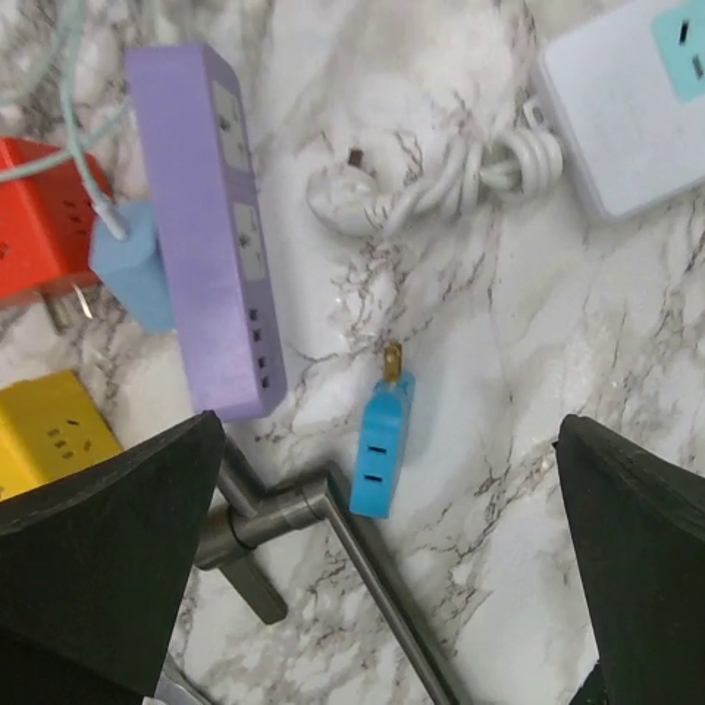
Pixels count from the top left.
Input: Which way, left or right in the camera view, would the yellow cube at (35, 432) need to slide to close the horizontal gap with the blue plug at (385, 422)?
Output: right
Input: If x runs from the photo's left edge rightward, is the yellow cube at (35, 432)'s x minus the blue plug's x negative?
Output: yes
